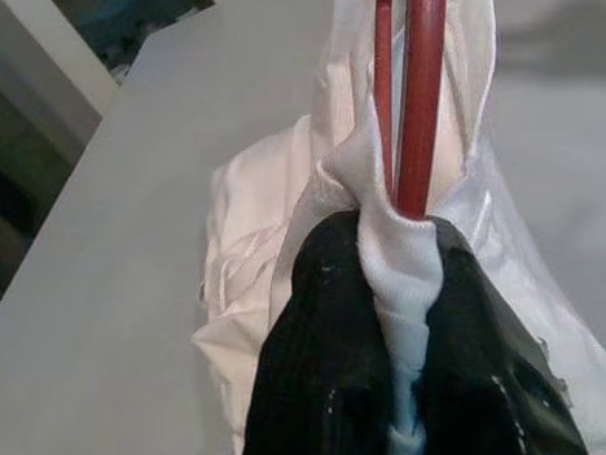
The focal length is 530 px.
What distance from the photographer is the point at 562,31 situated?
14.99 inches

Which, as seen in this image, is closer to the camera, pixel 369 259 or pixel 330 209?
pixel 369 259

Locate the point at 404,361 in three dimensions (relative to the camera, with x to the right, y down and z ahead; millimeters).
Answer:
(12, 16, 64)

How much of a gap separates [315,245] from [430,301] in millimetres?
17

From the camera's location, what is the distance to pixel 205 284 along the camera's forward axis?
0.354 m

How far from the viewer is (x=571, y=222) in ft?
0.872

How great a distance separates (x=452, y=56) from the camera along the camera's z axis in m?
0.104

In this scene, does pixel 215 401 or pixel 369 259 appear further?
pixel 215 401

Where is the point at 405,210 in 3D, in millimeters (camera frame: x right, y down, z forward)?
(14, -2, 70)

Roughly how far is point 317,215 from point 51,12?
0.971m

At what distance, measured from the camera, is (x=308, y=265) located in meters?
0.069

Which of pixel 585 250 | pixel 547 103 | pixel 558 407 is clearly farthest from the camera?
pixel 547 103

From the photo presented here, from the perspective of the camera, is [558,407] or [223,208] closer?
[558,407]

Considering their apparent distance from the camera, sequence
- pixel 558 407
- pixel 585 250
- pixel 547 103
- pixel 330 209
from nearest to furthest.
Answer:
pixel 558 407 → pixel 330 209 → pixel 585 250 → pixel 547 103

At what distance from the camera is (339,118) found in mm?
123

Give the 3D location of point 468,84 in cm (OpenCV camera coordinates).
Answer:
(3.3, -2.8, 10.1)

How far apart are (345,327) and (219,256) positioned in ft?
0.969

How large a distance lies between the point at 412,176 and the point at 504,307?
20 millimetres

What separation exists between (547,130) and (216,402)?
0.253 meters

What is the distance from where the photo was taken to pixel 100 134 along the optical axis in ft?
2.135

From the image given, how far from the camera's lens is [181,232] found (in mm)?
417

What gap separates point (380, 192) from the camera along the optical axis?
72 mm

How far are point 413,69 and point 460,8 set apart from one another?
0.168ft
